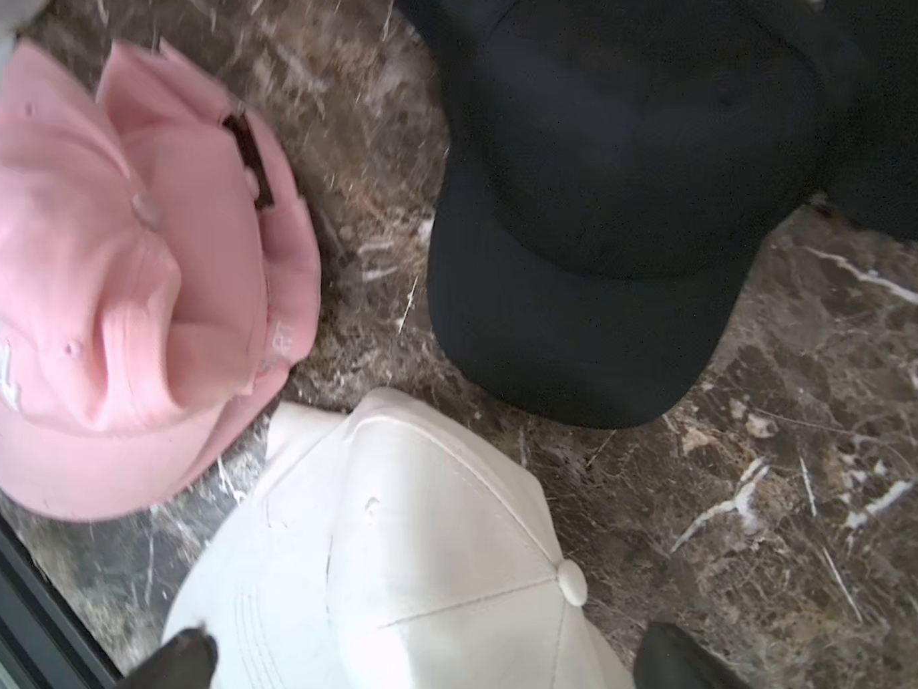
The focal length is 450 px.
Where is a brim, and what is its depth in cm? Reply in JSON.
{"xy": [592, 350], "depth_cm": 24.7}
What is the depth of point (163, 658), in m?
0.08
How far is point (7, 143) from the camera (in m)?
0.18
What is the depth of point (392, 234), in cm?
28.8
